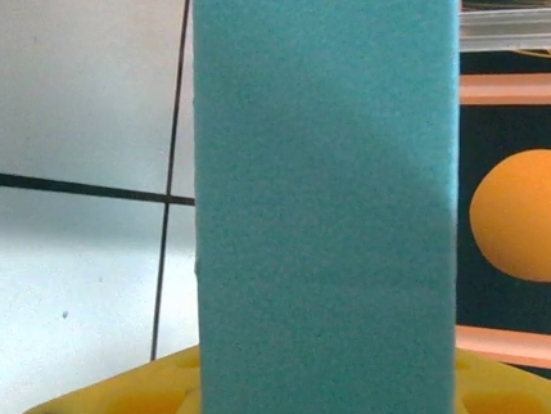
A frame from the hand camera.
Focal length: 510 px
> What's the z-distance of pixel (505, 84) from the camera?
Along the camera's viewing axis, pixel (505, 84) is 68.3 cm out.
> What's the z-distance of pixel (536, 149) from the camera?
Along the camera's viewing axis, pixel (536, 149) is 66.9 cm out.
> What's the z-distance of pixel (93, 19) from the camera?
Along the camera's viewing axis, pixel (93, 19) is 18.0 cm out.
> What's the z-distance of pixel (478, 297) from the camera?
Along the camera's viewing axis, pixel (478, 297) is 68.4 cm out.
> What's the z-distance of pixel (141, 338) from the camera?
Along the camera's viewing axis, pixel (141, 338) is 22.2 cm out.
